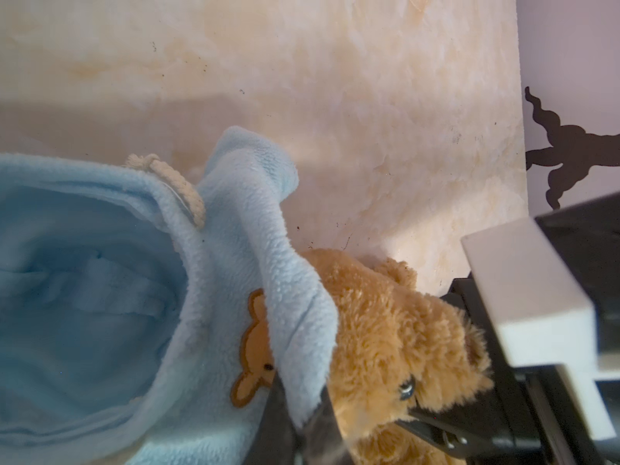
Is the point at [472, 83] nearer than 600 mm to the camera or not? Yes or no?
Yes
Is the point at [295, 21] nearer than 400 mm to the camera or not? Yes or no?
Yes
Is the point at [164, 105] nearer than 90 mm to the camera or not? Yes or no?
No
Is the point at [518, 257] nearer than 44 mm to the camera or not? Yes or no?
No
Is the point at [531, 224] nearer than 160 mm to the camera or not? Yes or no?
Yes
Is the point at [192, 56] nearer than 200 mm to the camera or not? Yes or no?
Yes
